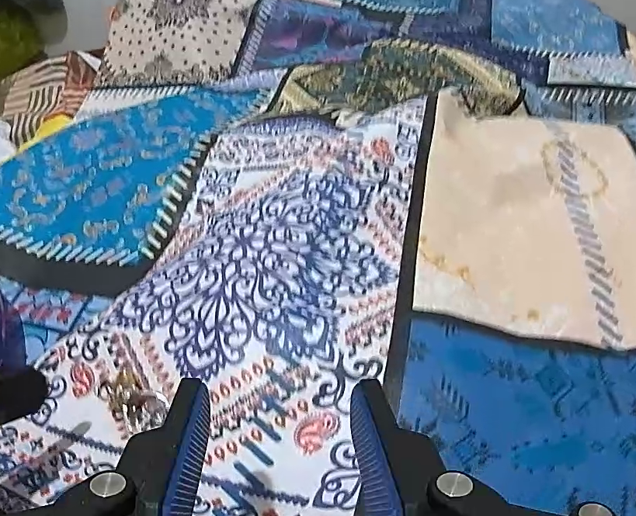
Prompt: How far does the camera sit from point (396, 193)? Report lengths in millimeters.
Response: 252

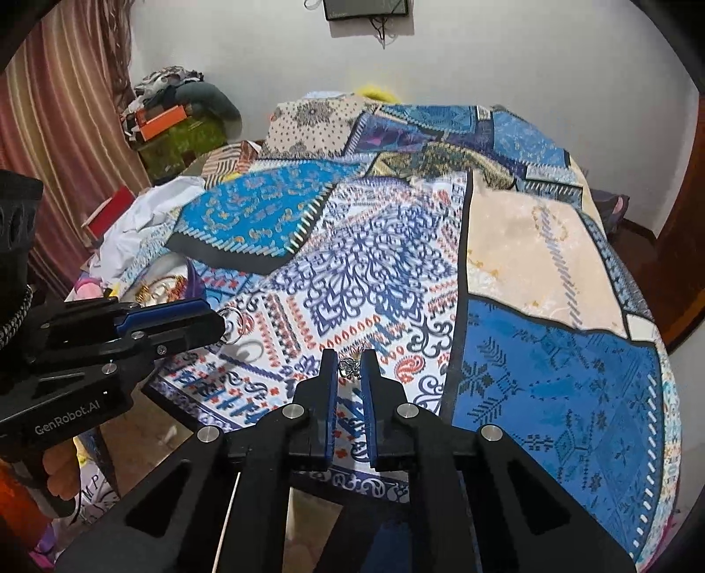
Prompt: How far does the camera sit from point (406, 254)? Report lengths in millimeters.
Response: 190

